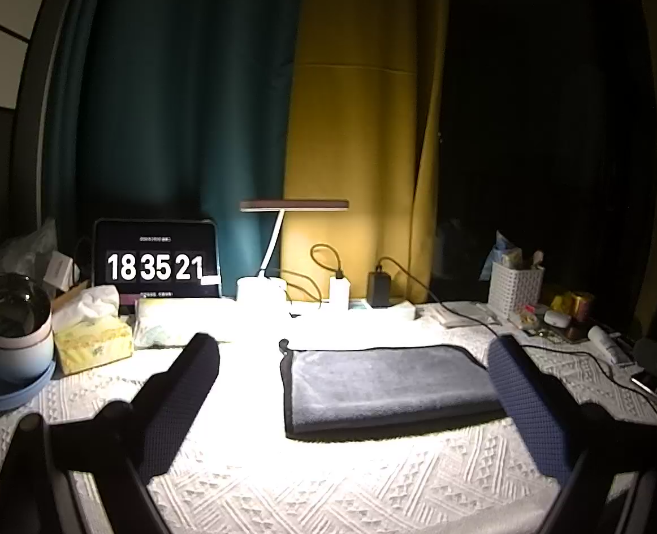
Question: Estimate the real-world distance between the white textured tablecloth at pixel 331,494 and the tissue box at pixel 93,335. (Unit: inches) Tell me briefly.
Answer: Around 14.4 inches.

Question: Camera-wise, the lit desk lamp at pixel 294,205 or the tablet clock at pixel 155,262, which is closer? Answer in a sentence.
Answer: The lit desk lamp is closest.

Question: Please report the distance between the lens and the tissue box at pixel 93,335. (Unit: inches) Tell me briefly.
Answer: 15.5 inches or so.

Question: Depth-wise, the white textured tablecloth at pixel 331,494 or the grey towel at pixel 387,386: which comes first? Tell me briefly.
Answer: Should be the white textured tablecloth.

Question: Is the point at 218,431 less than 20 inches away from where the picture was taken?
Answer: yes

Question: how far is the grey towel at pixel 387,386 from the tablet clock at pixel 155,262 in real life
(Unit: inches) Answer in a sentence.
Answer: They're about 18.1 inches apart.

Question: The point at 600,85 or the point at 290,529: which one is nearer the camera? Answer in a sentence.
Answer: The point at 290,529 is closer to the camera.

